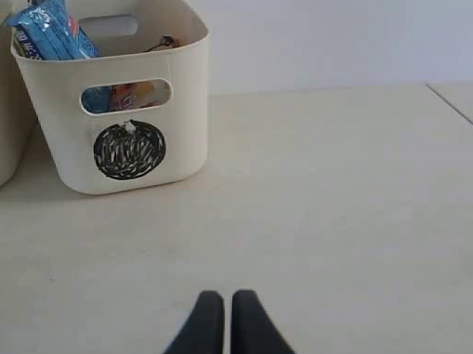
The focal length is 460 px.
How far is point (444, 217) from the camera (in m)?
0.429
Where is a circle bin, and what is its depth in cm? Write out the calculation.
Location: (155, 145)
Edges: (30, 95), (206, 95)
Span in the image = 206 - 30 = 176 px
Actual span ≈ 15.7 cm
Depth = focal length * actual span / span in the image = 460 * 15.7 / 176 = 41.0 cm
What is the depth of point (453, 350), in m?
0.315
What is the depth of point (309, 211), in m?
0.441
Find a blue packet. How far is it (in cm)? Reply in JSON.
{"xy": [47, 33], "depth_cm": 41.8}
